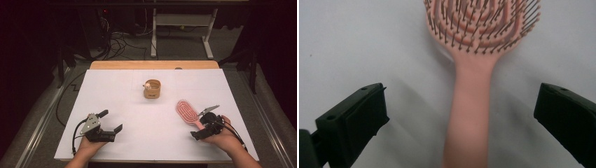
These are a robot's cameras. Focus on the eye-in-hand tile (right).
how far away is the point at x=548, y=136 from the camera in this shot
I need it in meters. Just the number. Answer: 0.108
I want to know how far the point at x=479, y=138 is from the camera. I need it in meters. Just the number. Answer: 0.083
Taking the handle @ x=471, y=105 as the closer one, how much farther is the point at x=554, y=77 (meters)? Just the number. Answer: 0.028
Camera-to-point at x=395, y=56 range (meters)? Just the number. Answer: 0.113
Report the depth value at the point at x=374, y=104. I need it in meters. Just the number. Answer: 0.074
